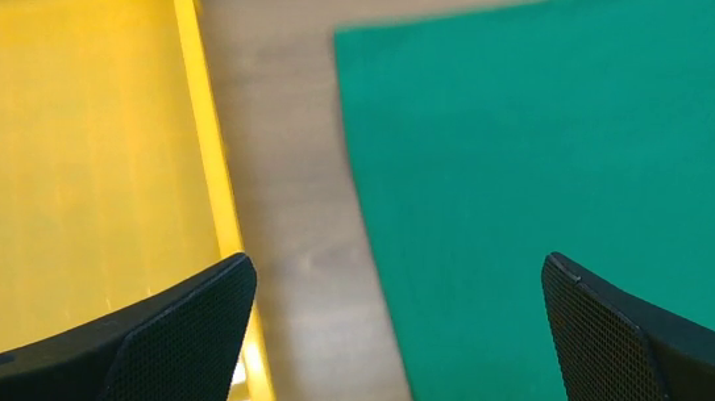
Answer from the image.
Is there more horizontal room between the cloth at (637, 129) and the right edge of the photo than between it and the left edge?
Answer: No.
A hand reaching in from which edge of the photo is more likely to knock the cloth at (637, 129), right or left?
Answer: Right.
